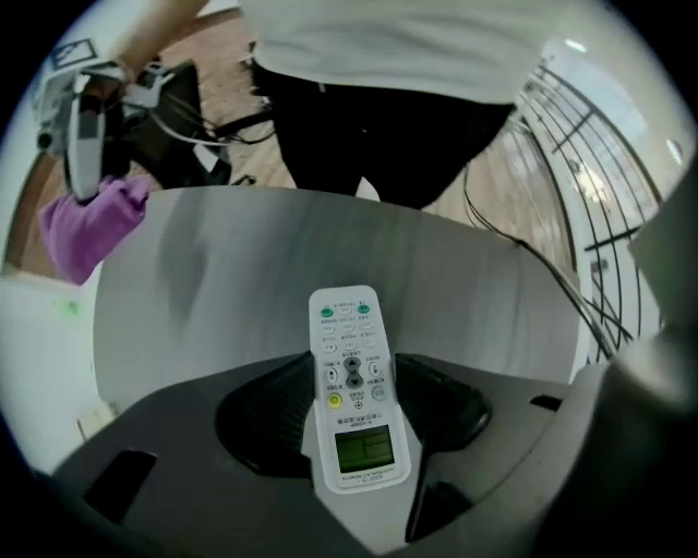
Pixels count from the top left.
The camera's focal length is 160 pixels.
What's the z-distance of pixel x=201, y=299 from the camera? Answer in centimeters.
14.7
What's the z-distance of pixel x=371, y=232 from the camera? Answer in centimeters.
14.8
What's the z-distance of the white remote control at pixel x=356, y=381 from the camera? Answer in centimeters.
8.4
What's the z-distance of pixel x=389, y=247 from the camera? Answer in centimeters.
14.4
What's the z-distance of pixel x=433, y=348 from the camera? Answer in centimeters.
12.3
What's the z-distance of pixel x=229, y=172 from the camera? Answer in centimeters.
68.7
